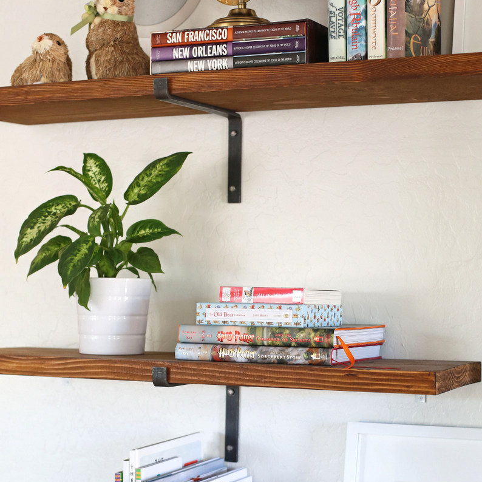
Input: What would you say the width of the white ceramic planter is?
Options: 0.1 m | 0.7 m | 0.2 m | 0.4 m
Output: 0.1 m
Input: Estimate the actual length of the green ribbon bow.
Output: 0.1 m
